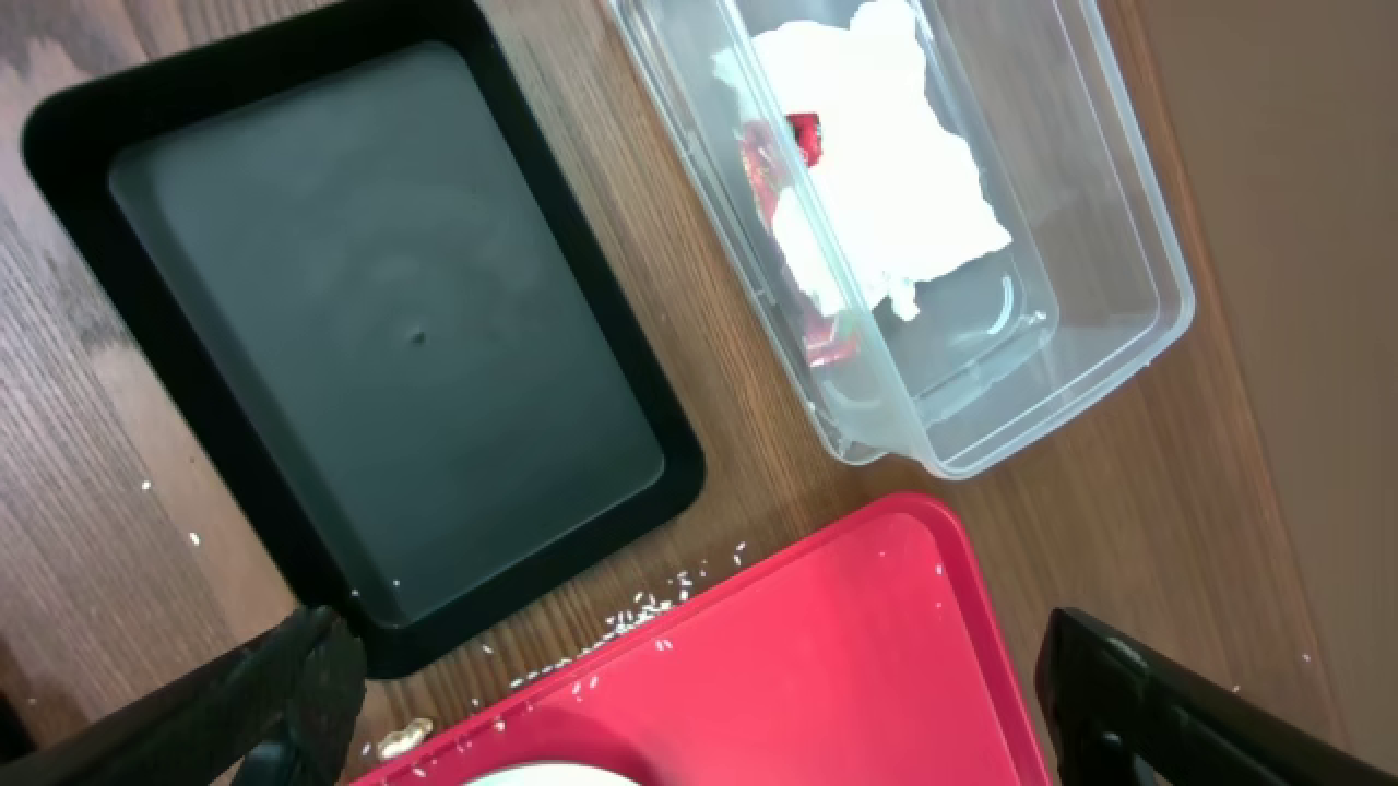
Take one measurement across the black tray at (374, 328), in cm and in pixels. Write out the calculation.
Actual size ≈ 20.3 cm
Opposite edges: (184, 414), (566, 184)
Size in pixels = sqrt((566 - 184)^2 + (414 - 184)^2) = 446 px
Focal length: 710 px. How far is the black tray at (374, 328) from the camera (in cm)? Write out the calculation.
Depth = focal length * actual size / size in pixels = 710 * 20.3 / 446 = 32.3 cm
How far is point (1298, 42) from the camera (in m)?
0.547
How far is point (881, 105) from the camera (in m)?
0.402
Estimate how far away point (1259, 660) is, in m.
0.540
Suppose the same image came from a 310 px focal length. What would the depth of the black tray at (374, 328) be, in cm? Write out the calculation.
Depth = focal length * actual size / size in pixels = 310 * 20.3 / 446 = 14.1 cm
